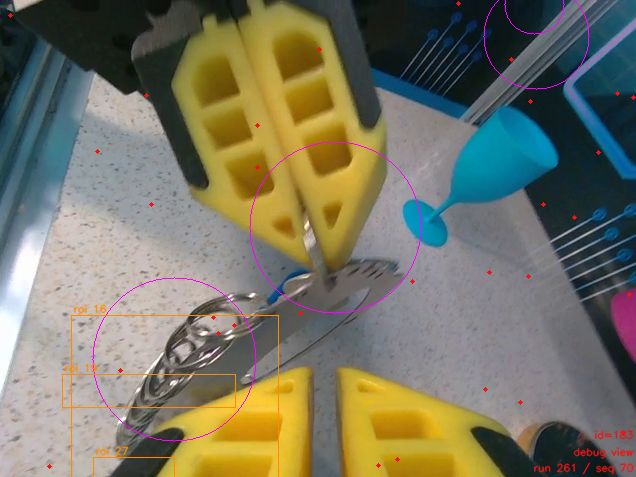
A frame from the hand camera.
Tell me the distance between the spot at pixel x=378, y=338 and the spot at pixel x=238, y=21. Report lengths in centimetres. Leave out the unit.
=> 33.7
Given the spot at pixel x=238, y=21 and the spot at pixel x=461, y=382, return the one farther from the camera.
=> spot at pixel x=461, y=382
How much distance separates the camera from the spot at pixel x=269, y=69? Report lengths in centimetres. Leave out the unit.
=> 9.0
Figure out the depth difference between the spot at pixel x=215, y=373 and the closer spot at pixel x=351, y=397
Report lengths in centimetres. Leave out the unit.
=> 5.3
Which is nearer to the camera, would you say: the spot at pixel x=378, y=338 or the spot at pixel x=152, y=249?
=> spot at pixel x=152, y=249
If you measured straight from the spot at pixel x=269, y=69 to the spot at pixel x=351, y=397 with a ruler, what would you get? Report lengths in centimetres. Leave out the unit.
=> 7.4
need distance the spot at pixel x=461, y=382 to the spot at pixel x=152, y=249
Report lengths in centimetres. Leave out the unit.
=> 33.0
